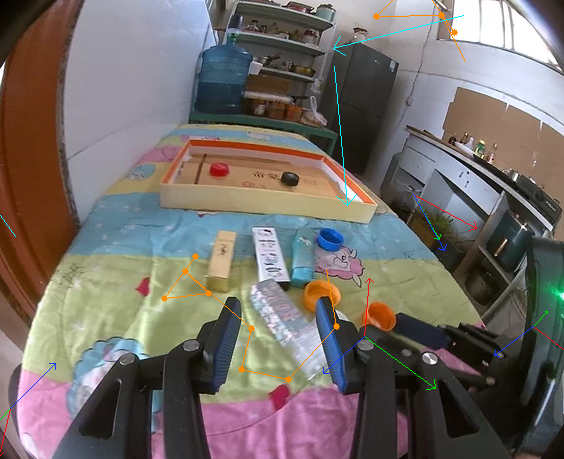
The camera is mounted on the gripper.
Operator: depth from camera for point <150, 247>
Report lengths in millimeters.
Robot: 187
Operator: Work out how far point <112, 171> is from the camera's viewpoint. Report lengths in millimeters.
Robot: 271
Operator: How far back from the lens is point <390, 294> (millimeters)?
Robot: 206
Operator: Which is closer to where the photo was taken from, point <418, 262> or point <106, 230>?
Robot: point <106, 230>
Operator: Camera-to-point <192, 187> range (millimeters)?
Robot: 235
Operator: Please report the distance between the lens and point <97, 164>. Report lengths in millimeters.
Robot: 221
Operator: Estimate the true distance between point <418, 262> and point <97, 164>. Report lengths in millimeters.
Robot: 474
